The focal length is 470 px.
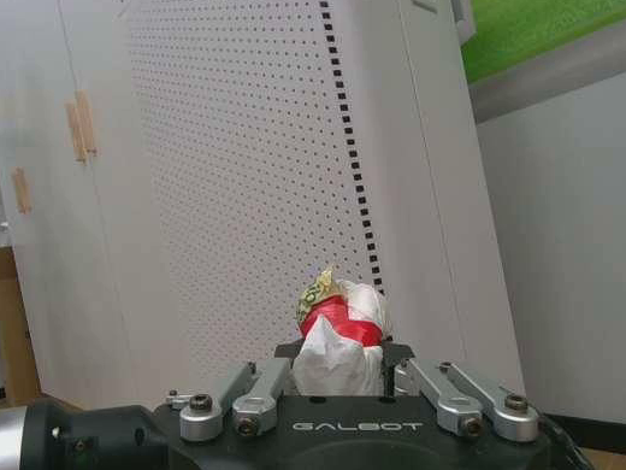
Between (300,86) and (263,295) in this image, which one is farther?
(263,295)

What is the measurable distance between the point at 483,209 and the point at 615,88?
327 mm

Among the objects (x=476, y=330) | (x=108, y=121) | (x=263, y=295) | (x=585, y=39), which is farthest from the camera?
(x=108, y=121)

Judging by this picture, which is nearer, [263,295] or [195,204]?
[263,295]

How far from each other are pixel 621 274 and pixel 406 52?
0.553 meters

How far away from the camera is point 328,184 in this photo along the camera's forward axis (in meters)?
0.582

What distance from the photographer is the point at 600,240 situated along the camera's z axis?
0.823 meters

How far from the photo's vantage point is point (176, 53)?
2.570ft

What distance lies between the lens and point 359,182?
1.820 feet

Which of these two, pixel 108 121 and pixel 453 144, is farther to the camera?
pixel 108 121

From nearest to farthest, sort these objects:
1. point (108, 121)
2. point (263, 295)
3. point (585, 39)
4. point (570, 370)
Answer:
point (263, 295)
point (585, 39)
point (570, 370)
point (108, 121)

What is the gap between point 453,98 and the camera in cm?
68.0

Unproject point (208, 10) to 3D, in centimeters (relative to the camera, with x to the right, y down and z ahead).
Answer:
(-15.3, -33.2, 69.9)

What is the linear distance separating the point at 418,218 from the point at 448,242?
7.0cm

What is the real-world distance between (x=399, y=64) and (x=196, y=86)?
1.098ft

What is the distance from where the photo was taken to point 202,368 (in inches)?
35.12

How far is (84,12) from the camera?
1.068m

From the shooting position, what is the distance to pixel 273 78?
0.622 metres

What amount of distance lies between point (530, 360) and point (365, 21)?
0.762 metres

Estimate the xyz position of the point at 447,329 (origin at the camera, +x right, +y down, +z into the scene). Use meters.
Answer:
(0.170, 0.120, 0.588)

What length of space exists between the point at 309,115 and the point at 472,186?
0.263m

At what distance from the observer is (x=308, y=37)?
0.573 meters

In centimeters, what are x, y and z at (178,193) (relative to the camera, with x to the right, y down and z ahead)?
(-24.3, -7.5, 85.7)
